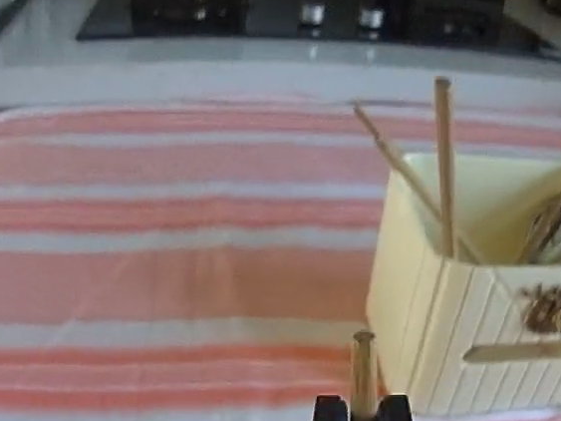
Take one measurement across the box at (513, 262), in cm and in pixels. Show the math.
True span ≈ 17.8 cm
Opposite edges: (513, 159), (513, 409)
Span in pixels = 409 - 159 = 250 px
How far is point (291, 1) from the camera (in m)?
0.955
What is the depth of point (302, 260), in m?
0.502
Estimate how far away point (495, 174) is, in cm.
43.3
